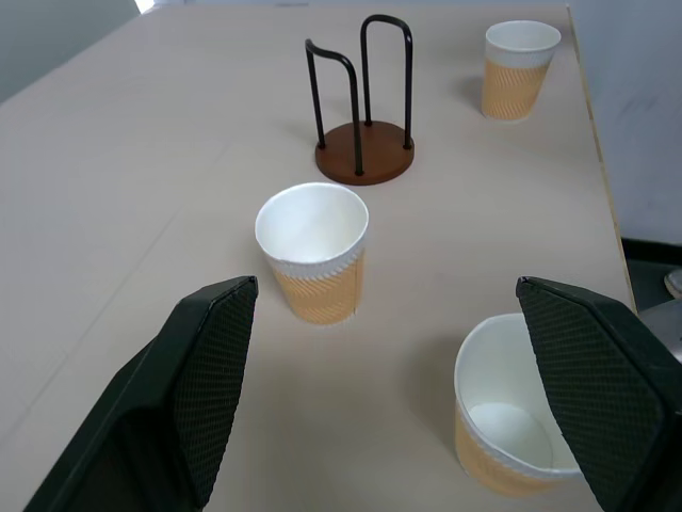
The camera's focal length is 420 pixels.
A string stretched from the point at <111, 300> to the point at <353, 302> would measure 205 mm.
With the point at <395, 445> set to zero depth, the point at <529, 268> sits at 74 mm.
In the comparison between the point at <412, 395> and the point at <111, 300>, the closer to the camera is the point at <412, 395>.
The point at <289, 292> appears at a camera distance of 282 mm.
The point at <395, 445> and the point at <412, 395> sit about 33 mm from each other.
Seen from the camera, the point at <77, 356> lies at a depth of 315 mm.
